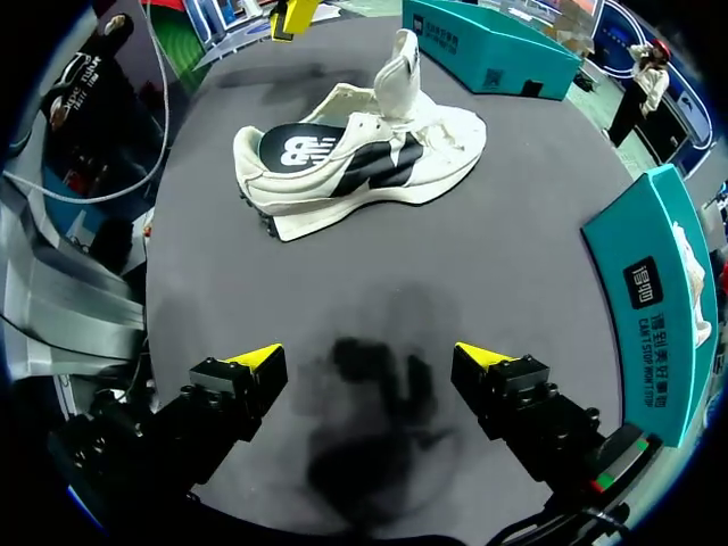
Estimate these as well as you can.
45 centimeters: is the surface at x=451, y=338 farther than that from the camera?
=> no
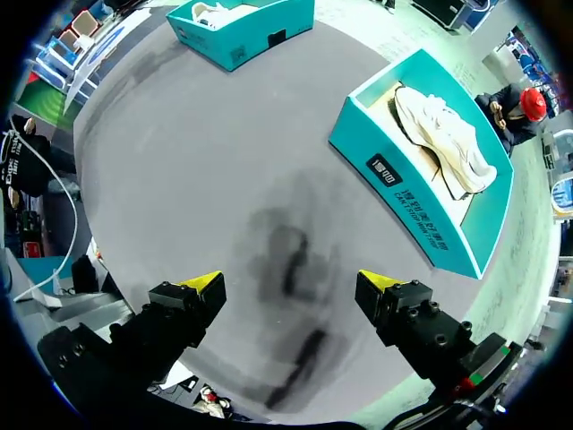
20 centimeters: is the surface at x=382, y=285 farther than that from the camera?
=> no
